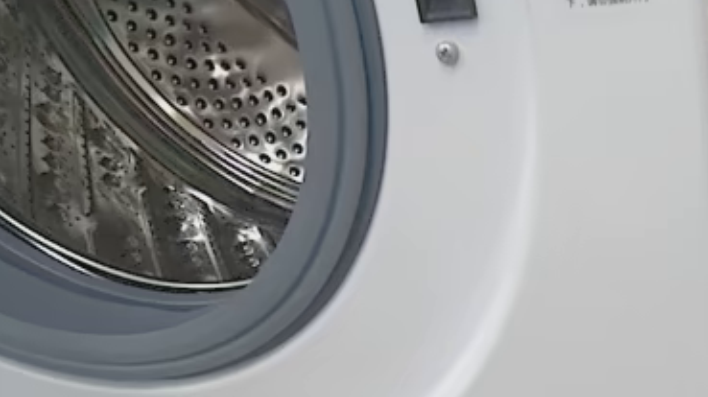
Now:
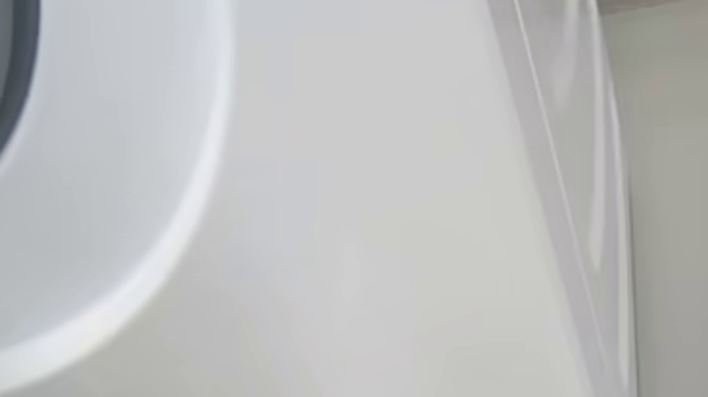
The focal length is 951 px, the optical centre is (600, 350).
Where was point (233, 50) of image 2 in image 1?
[519, 283]
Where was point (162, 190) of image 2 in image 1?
[425, 374]
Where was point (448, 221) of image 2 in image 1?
out of view
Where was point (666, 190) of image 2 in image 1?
out of view
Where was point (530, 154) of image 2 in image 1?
out of view
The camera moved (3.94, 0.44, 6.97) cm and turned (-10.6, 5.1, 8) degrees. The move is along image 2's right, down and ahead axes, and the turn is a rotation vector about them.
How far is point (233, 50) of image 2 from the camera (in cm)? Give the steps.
In image 1: (519, 283)
Lens distortion: small
Without the rotation = (519, 283) rotated by (10.6, -5.1, -8) degrees = (408, 119)
Shift in x = 408 - 233 = 175 px
Pixels from centre = 408 - 600 = -192 px
Depth = (focal length · move right - pixels from centre · move ahead) / shift = (951 · 3.94 - (-192) · 6.97) / 175 = (3746.94 - (-1338.24)) / 175 = 5085.18 / 175 = 29.1 cm
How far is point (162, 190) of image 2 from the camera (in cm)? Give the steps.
In image 1: (425, 374)
Lens distortion: small
Without the rotation = (425, 374) rotated by (10.6, -5.1, -8) degrees = (326, 227)
Shift in x = 326 - 162 = 164 px
Pixels from centre = 326 - 600 = -274 px
Depth = (focal length · move right - pixels from centre · move ahead) / shift = (951 · 3.94 - (-274) · 6.97) / 164 = (3746.94 - (-1909.78)) / 164 = 5656.72 / 164 = 34.5 cm
